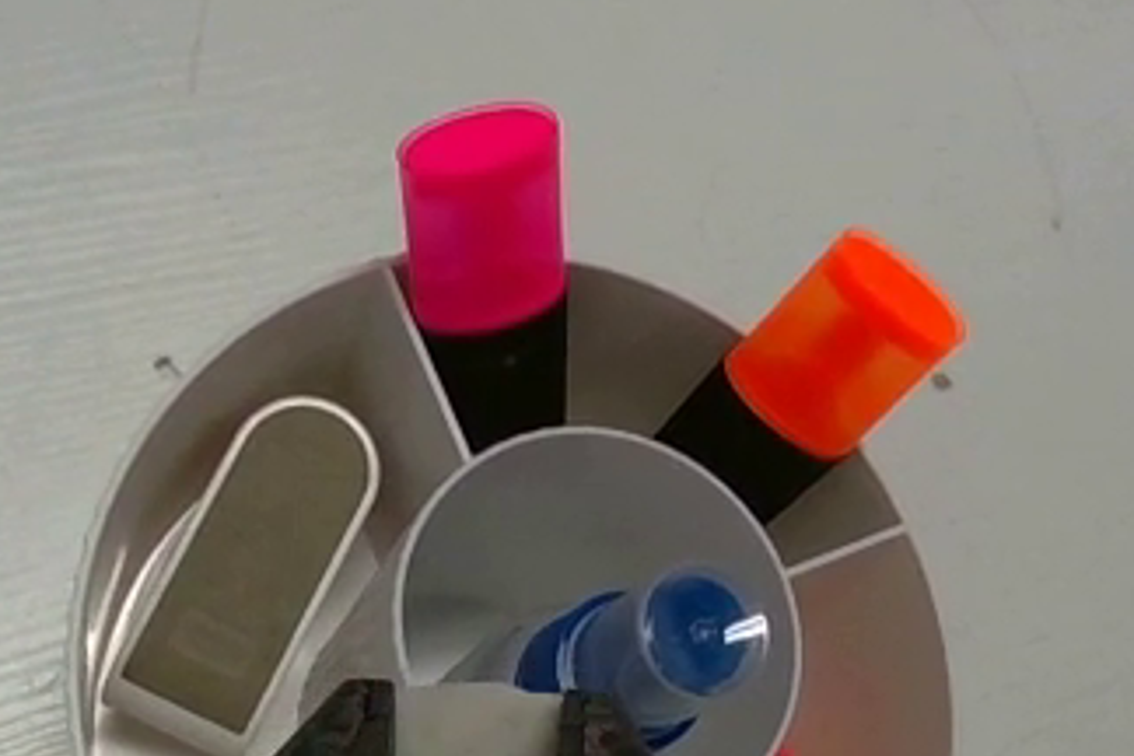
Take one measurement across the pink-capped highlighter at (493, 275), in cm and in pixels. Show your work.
Physical size ~ 2.7 cm
Endpoints: (404, 281), (564, 272)
Size in the image = sqrt((564 - 404)**2 + (281 - 272)**2) = 160 px
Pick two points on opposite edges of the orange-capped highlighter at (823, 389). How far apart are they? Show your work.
Physical size ~ 2.6 cm
Endpoints: (760, 326), (867, 433)
Size in the image = sqrt((867 - 760)**2 + (433 - 326)**2) = 151 px
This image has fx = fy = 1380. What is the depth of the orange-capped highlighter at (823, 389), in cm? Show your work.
Depth = focal length * physical size / size in the image = 1380 * 2.6 / 151 = 23.8 cm
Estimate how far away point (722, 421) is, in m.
0.242
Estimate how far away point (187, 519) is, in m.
0.244
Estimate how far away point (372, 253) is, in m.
0.340
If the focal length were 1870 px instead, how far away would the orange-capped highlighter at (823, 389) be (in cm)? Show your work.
Depth = focal length * physical size / size in the image = 1870 * 2.6 / 151 = 32.2 cm
